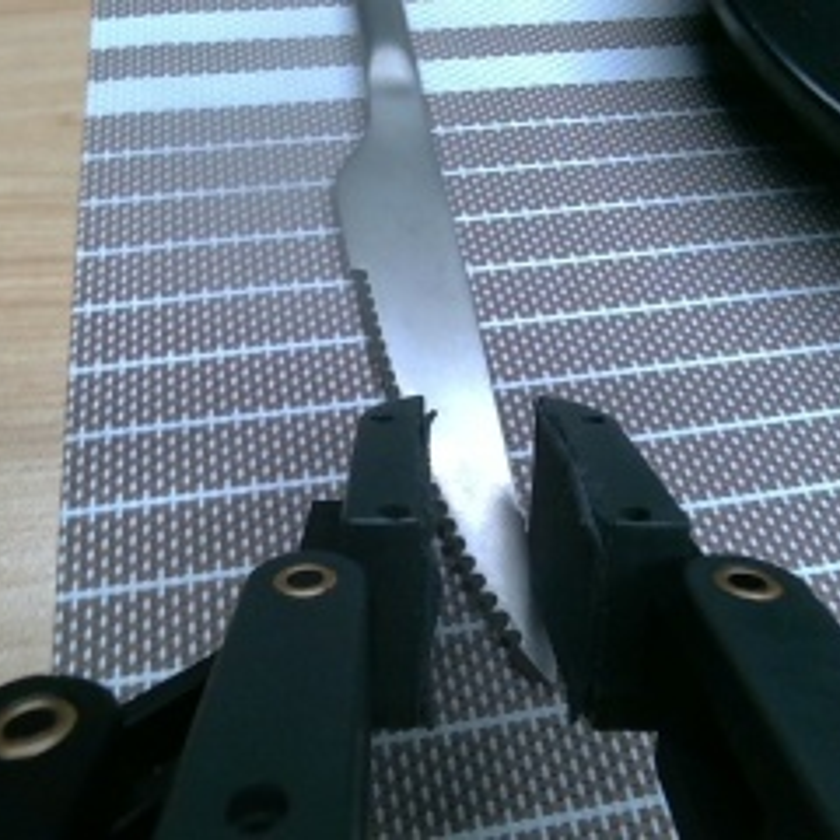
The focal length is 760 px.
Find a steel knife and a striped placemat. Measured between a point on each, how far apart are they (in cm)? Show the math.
Steel knife: pixel (418, 264), depth ≈ 13.6 cm
Striped placemat: pixel (243, 351), depth ≈ 12.6 cm
Gap across the image ≈ 3.4 cm
Depth gap = 13.6 - 12.6 = 1.0 cm
Total distance = √(gap across the image² + depth gap²) = √(3.4² + 1.0²) = 3.5 cm
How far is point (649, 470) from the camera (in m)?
0.082
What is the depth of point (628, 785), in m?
0.096
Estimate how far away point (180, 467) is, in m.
0.115
